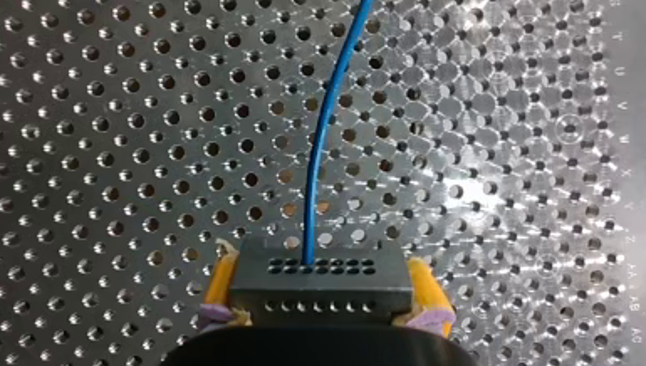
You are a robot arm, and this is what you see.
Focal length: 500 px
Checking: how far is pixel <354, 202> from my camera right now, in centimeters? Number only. 30.1
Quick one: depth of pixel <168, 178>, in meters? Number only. 0.291
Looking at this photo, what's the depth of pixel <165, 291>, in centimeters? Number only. 29.7
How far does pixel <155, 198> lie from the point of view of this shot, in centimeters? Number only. 29.1
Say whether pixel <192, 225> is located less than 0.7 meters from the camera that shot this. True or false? true
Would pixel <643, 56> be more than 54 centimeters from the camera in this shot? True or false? false
